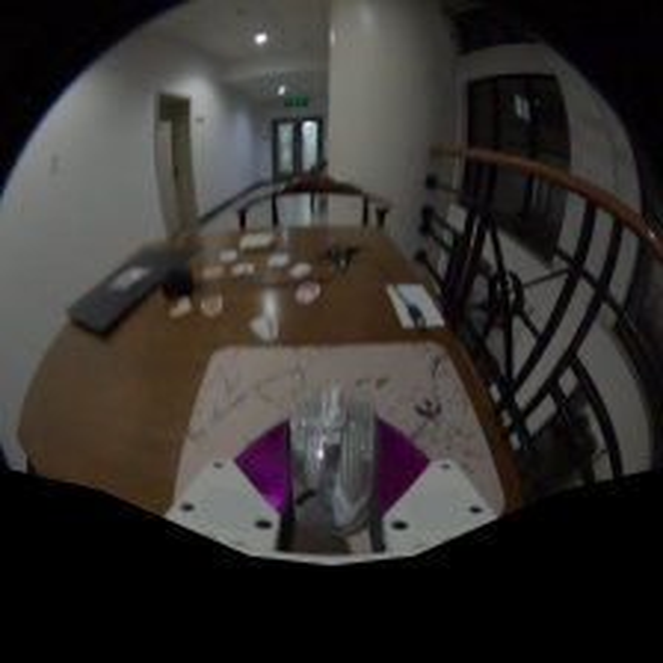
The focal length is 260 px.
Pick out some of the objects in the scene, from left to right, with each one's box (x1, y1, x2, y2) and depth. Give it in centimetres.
1. black round object: [163, 269, 195, 299], 35.9 cm
2. marble-patterned placemat: [175, 343, 503, 512], 24.1 cm
3. wooden chair: [237, 169, 391, 231], 115.6 cm
4. small white card: [249, 317, 278, 340], 31.5 cm
5. small white card: [290, 263, 311, 278], 43.3 cm
6. black cable: [361, 260, 426, 329], 32.5 cm
7. white paper sheet: [388, 284, 444, 329], 37.6 cm

